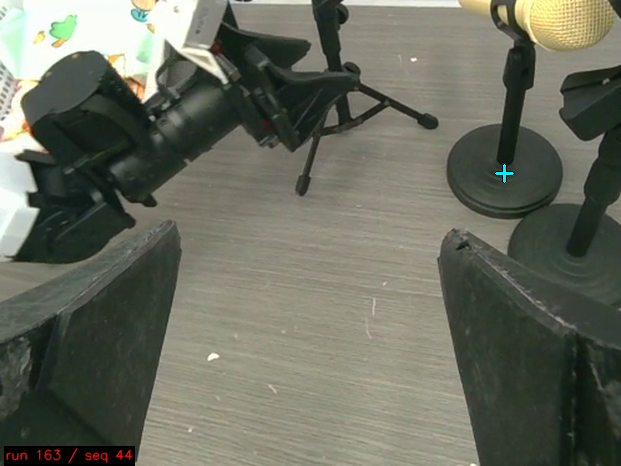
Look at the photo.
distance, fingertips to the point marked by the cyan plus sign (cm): 42.5
